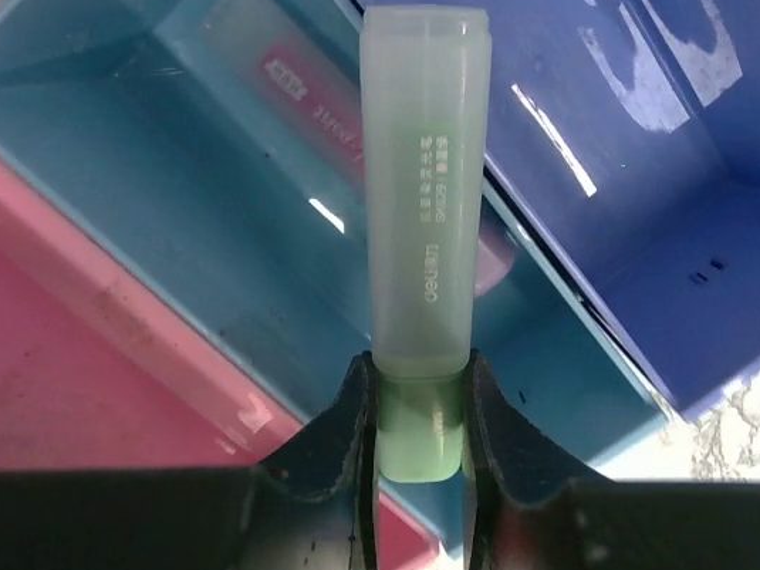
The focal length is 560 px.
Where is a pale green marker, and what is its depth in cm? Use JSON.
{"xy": [426, 54], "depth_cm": 9.8}
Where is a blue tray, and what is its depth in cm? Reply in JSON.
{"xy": [104, 97], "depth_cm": 15.6}
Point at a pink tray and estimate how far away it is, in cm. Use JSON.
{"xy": [91, 377], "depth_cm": 19.2}
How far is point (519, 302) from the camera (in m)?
0.207
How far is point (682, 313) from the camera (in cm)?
16.7
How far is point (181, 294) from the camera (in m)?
0.135
